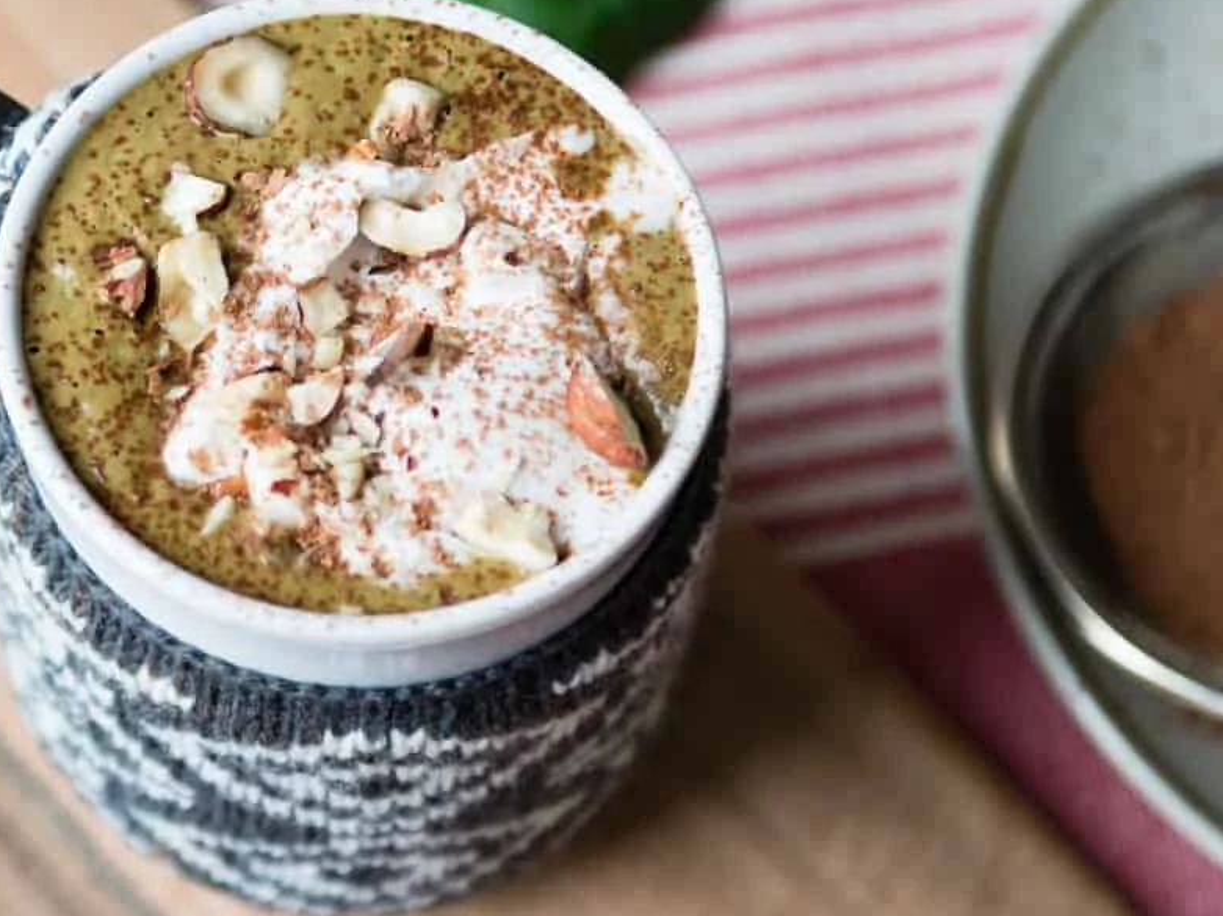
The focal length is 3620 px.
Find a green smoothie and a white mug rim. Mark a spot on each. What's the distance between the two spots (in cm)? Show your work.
Green smoothie: at (368, 332), depth ~ 40.9 cm
White mug rim: at (326, 622), depth ~ 39.3 cm
Gap in the image plane ~ 3.2 cm
Depth gap = 40.9 - 39.3 = 1.6 cm
Total distance = sqrt(gap in the image plane**2 + depth gap**2) = sqrt(3.2**2 + 1.6**2) = 3.6 cm
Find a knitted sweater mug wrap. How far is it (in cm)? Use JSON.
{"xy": [309, 741], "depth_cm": 41.4}
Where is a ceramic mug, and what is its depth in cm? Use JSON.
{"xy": [204, 655], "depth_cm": 41.1}
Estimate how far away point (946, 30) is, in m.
0.574
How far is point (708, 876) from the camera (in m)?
0.497
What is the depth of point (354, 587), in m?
0.398
